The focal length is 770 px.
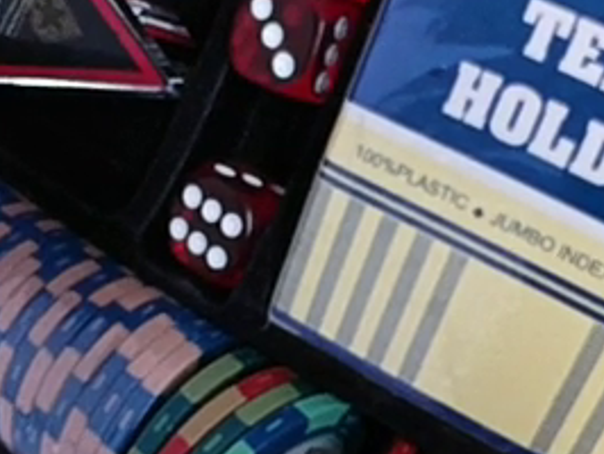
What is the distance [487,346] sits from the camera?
9.7 centimetres

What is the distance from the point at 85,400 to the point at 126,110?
52 mm

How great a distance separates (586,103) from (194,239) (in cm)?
6.4

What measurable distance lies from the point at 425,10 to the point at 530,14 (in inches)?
0.53

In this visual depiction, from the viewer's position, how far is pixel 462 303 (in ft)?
0.32

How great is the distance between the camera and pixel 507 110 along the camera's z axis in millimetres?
91

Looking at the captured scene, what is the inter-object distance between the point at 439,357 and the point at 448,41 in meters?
0.04

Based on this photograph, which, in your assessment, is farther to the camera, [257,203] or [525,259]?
[257,203]

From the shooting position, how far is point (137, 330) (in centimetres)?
11.3

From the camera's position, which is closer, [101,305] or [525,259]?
[525,259]

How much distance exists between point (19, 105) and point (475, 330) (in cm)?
9.8

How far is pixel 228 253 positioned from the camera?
0.392 ft

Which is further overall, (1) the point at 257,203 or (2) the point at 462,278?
(1) the point at 257,203

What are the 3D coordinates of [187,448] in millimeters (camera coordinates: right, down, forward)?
(-16, 29, 101)

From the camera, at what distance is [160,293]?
123 mm

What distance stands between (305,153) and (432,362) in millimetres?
36

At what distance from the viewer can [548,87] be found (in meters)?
0.09

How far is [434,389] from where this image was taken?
3.99 inches

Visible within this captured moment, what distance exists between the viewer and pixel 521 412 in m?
0.10

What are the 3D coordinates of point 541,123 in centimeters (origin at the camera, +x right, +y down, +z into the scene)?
(2.8, -1.3, 8.9)

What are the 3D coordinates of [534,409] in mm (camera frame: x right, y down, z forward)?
(30, 24, 95)
